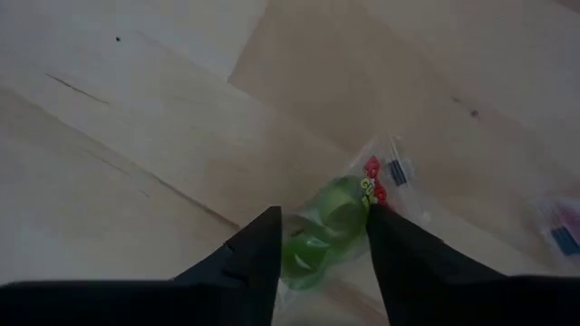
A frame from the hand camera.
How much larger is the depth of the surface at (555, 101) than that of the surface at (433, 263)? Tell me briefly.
Roughly 37 mm.
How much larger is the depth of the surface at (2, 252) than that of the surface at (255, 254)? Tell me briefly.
Roughly 58 mm.
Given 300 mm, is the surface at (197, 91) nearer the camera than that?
Yes.
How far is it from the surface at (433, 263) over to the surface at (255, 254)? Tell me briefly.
Straight line: 39 mm.
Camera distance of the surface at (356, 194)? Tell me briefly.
Maybe 104 mm.
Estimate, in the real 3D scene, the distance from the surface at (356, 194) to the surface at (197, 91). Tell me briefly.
Around 70 mm, point to point.
